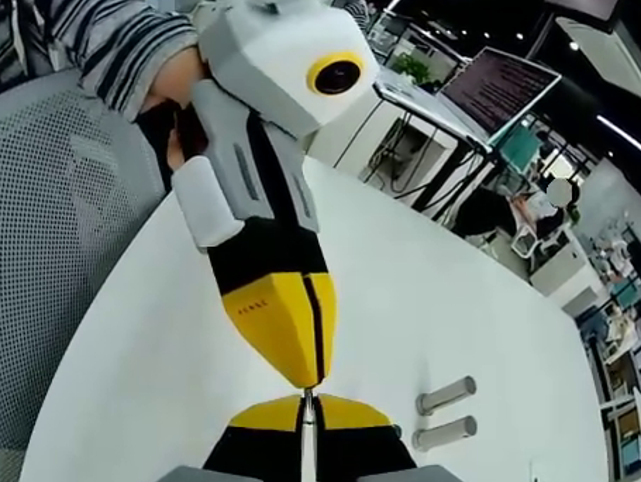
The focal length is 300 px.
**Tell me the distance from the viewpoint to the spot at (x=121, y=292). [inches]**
8.0

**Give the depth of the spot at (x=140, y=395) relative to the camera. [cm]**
16.0

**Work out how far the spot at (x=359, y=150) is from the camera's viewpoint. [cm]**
197.9

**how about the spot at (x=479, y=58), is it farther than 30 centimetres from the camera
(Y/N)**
Y.

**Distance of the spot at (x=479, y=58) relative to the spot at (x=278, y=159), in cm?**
81.9

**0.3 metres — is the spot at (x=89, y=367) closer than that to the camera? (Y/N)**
Y.

